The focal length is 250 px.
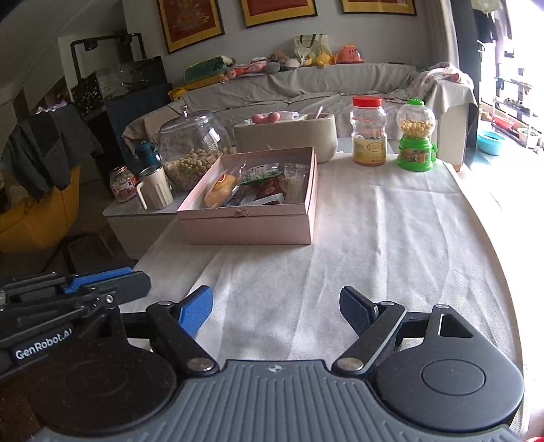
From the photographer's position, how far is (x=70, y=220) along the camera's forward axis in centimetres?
132.1

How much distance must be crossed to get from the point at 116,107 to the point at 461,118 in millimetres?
2633

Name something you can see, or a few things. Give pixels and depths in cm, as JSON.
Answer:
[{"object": "red-lidded jar", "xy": [369, 131], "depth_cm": 47.7}, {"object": "yellow bun packet", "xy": [219, 190], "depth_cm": 41.2}, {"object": "pink open box", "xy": [245, 228], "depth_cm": 35.8}, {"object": "green candy dispenser", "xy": [417, 136], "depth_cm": 43.9}]

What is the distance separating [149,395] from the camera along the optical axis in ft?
0.14

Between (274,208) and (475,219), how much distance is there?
323mm

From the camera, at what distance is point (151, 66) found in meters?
2.04

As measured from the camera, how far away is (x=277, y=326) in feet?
0.84

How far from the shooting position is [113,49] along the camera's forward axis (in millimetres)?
1915

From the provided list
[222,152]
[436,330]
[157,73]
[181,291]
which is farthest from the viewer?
[157,73]

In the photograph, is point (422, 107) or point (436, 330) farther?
point (422, 107)

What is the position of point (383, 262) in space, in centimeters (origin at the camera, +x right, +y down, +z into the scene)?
(13.7, 4.1, 30.0)

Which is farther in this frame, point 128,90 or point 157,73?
point 157,73

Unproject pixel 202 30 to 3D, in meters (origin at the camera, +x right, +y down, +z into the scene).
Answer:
(-0.737, -2.015, 1.885)

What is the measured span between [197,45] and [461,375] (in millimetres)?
2885

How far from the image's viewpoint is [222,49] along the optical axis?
2.00 m

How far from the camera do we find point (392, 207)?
386 millimetres

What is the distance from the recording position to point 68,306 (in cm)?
9.5

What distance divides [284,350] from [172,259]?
239mm
